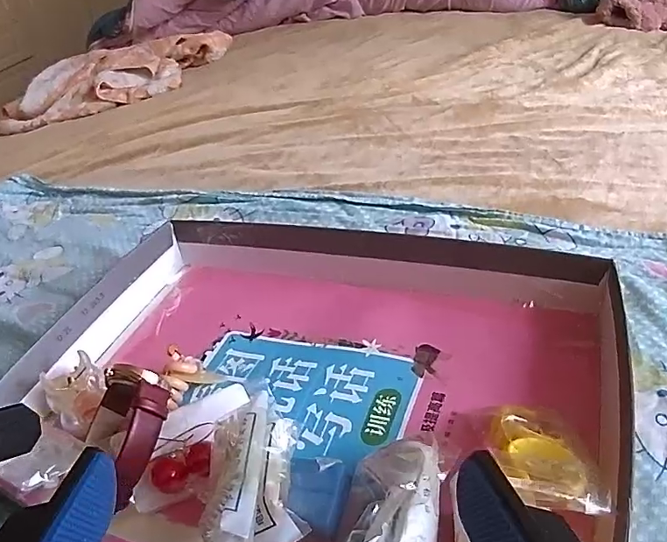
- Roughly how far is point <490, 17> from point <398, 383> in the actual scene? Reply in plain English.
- As the crow flies, point <490, 17> to point <398, 383> is 120.3 centimeters.
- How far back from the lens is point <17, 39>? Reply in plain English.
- The camera sees point <17, 39> at a depth of 201.8 centimeters.
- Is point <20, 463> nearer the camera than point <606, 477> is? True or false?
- false
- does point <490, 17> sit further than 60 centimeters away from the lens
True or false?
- true
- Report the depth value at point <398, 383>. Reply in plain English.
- Measured from the camera, point <398, 383> is 26.7 centimeters away.
